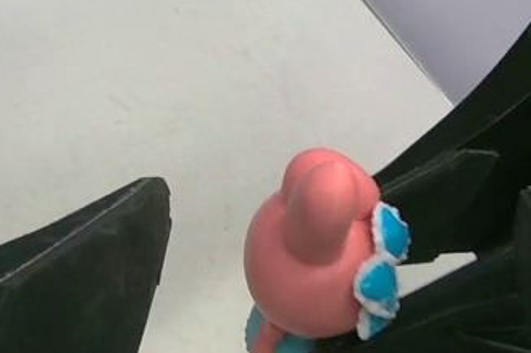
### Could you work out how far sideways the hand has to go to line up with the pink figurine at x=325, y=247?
left 0.3 cm

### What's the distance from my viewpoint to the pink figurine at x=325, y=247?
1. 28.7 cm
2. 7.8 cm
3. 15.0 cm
3. 15.0 cm

